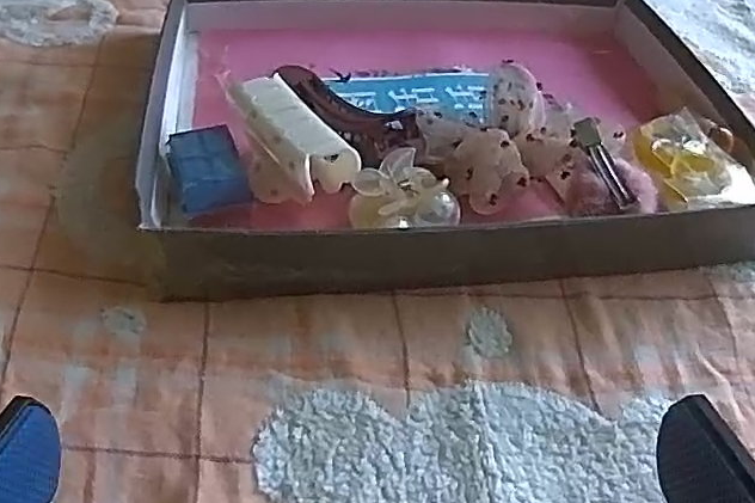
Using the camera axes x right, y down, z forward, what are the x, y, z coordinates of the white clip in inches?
[-0.9, -1.1, 12.2]
